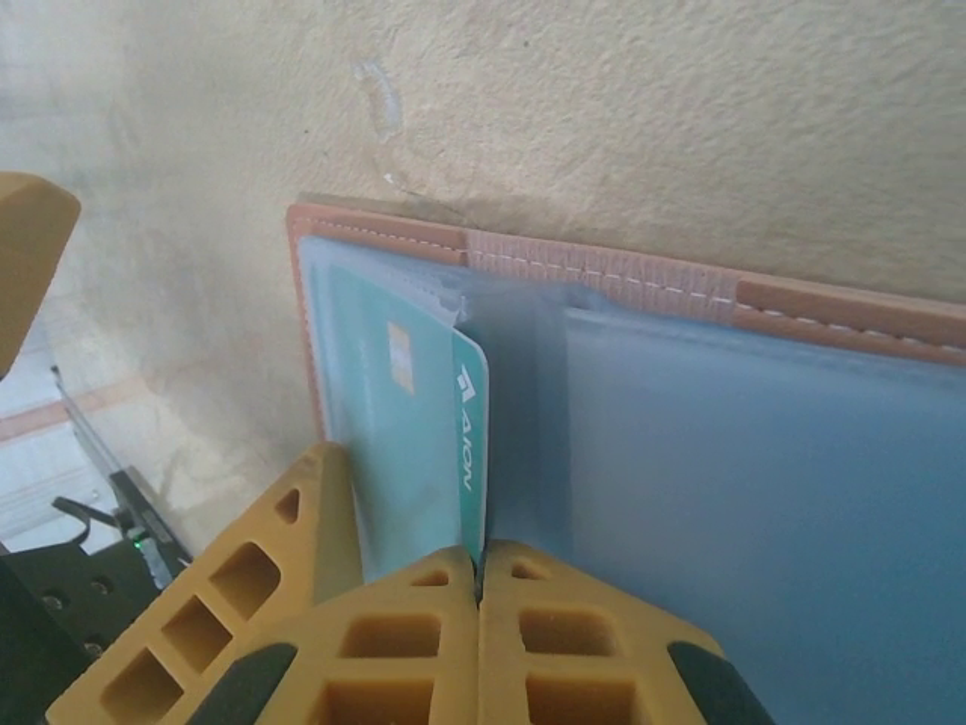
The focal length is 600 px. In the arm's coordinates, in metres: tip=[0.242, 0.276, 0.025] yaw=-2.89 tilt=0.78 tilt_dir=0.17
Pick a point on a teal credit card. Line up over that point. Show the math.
Teal credit card: pixel (408, 378)
Going straight down, the gripper lands at: (547, 527)
Error right in the image ≈ -0.028 m
Error up in the image ≈ 0.022 m
Image right, in the arm's axes = (cos(yaw), sin(yaw)) = (cos(-2.89), sin(-2.89)) = (-0.969, -0.249)
Image up, in the arm's axes = (-sin(yaw), cos(yaw)) = (0.249, -0.969)
Move = error right × image right + error up × image up = -0.028 × (-0.969, -0.249) + 0.022 × (0.249, -0.969) = (0.033, -0.014) m
Target = tip + move = (0.242, 0.276) + (0.033, -0.014) = (0.275, 0.262) m
Distance to move = √(0.033² + (-0.014)²) = 0.036 m
Already lined up (within 0.02 m)? 0.036 ≥ 0.02, so no
